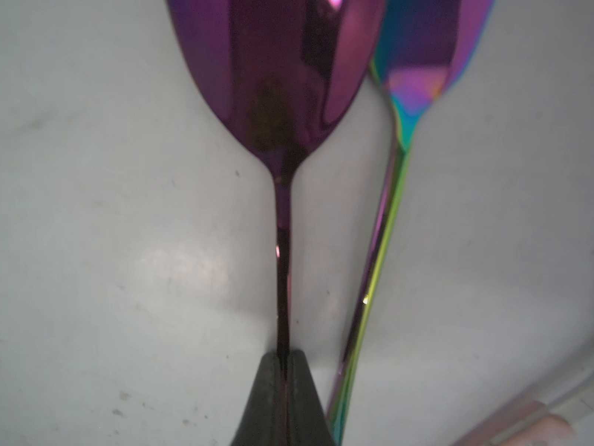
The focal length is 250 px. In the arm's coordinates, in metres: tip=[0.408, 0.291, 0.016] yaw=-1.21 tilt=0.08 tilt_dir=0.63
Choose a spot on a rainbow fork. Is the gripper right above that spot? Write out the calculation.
Rainbow fork: pixel (380, 246)
Going straight down, the gripper lands at: (288, 364)
Gap right in the picture ≈ 0.026 m
Gap up in the picture ≈ 0.049 m
Picture right, in the arm's axes = (cos(yaw), sin(yaw)) = (cos(-1.21), sin(-1.21)) = (0.353, -0.936)
Picture up, in the arm's axes = (-sin(yaw), cos(yaw)) = (0.936, 0.353)
Move = gap right × picture right + gap up × picture up = 0.026 × (0.353, -0.936) + 0.049 × (0.936, 0.353) = (0.055, -0.007) m
New position = tip + move = (0.408, 0.291) + (0.055, -0.007) = (0.463, 0.284) m
Length of the move = √(0.055² + (-0.007)²) = 0.055 m
Lined up (within 0.02 m)? 0.055 ≥ 0.02, so no
